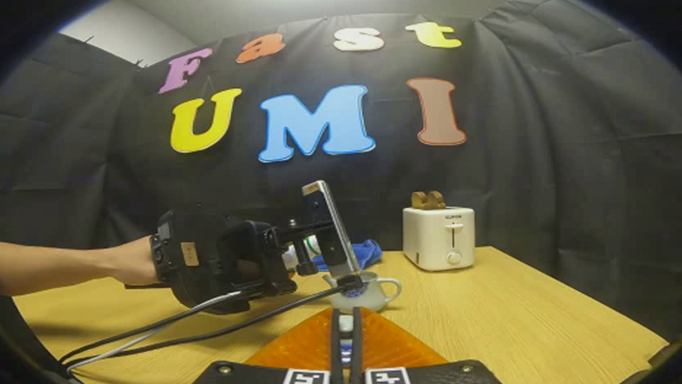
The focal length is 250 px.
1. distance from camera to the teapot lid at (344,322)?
Approx. 11.2 cm.
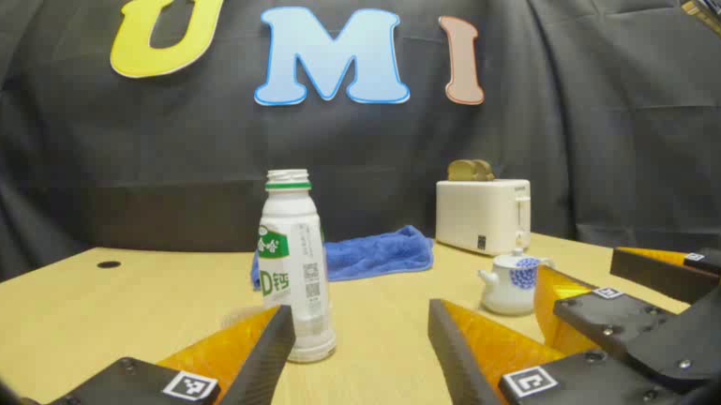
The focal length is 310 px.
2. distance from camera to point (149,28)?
Approx. 53.1 cm.
